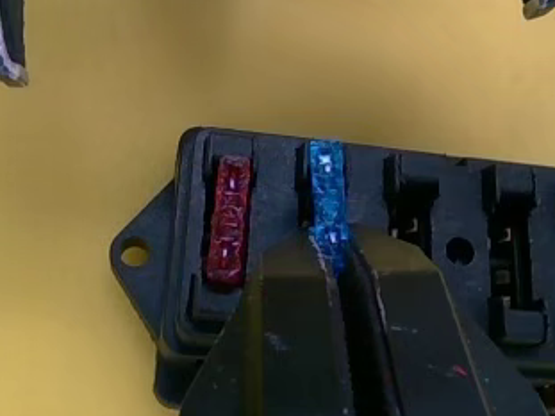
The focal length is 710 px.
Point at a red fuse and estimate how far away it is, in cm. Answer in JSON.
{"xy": [229, 220], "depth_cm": 10.9}
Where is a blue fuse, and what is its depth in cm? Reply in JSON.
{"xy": [322, 181], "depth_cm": 11.1}
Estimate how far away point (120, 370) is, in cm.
12.2
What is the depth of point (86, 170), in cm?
13.2
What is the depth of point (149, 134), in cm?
13.7
